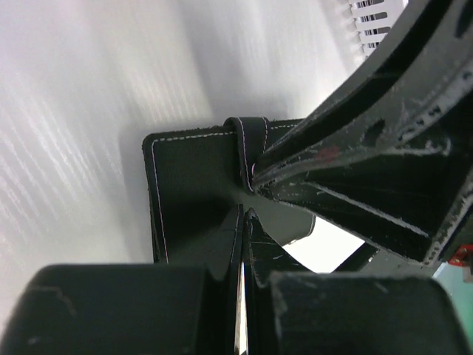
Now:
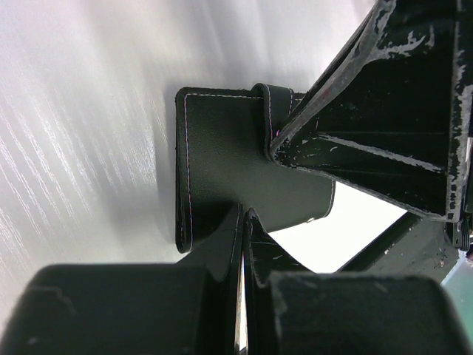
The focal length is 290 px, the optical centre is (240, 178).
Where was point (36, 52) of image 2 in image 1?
out of view
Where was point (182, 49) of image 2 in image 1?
[149, 93]
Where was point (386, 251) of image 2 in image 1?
[370, 259]
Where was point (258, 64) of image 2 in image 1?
[231, 97]
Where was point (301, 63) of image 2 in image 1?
[277, 90]
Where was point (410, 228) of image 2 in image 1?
hidden
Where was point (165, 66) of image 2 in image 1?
[131, 112]
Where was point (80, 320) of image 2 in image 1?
on the gripper
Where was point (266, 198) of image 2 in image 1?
hidden
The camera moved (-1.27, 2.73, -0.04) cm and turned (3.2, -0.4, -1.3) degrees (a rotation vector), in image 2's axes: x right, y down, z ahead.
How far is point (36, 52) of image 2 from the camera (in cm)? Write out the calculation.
Match in image 1: out of view, so can't triangulate
Estimated depth ~ 10.2 cm
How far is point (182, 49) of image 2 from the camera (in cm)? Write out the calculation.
Match in image 1: (149, 93)
Lens distortion: small
With the camera's turn undone = (149, 93) rotated by (-3.2, 0.4, 1.3) degrees = (154, 109)
Disparity in y = 109 - 49 = 60 px
Pixels from centre = 109 - 178 = -69 px
Depth = (focal length * move down - pixels from centre * move ahead) / disparity = (290 * 2.73 - (-69) * (-0.04)) / 60 = (791.7 - 2.76) / 60 = 788.94 / 60 = 13.1 cm
